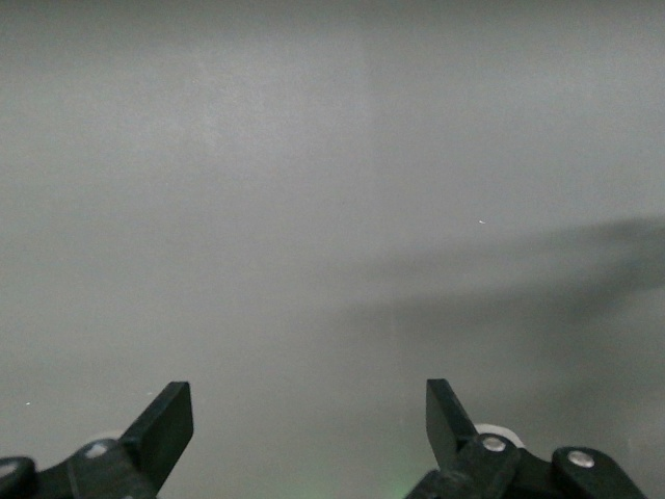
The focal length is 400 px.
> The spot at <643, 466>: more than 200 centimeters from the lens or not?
No
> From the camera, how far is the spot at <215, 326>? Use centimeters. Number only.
58.6
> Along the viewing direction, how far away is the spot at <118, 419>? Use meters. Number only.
0.612
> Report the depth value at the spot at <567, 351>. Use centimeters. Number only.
59.9
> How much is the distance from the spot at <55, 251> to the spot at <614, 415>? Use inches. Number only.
34.2
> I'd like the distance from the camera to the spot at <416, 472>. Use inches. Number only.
24.9
